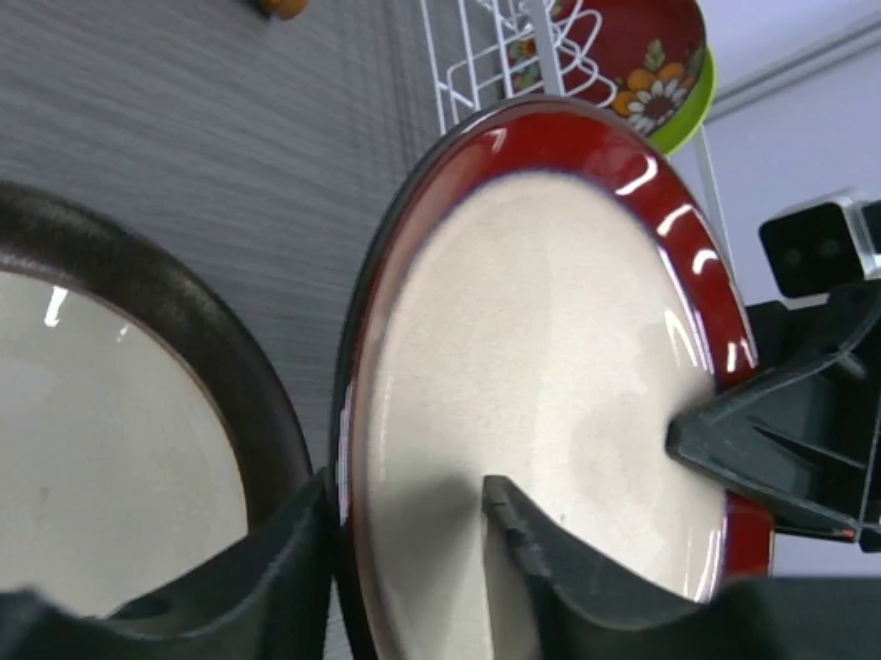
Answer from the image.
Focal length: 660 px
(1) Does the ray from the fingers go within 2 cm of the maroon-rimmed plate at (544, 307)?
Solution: no
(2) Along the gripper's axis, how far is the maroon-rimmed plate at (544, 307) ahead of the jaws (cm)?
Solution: 5.5 cm
